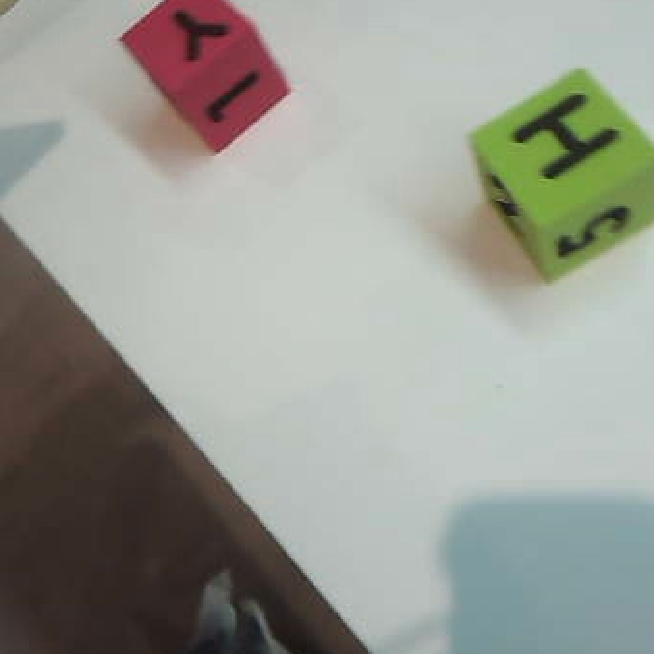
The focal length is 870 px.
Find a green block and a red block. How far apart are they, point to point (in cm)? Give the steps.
Green block: pixel (570, 168), depth ~ 32.1 cm
Red block: pixel (197, 45), depth ~ 40.2 cm
Gap in the image plane ~ 16.2 cm
Depth gap = 40.2 - 32.1 = 8.1 cm
Distance = sqrt(gap in the image plane**2 + depth gap**2) = sqrt(16.2**2 + 8.1**2) = 18.1 cm
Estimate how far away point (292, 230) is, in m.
0.406
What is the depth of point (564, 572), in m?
0.313
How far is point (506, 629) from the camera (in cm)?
31.0
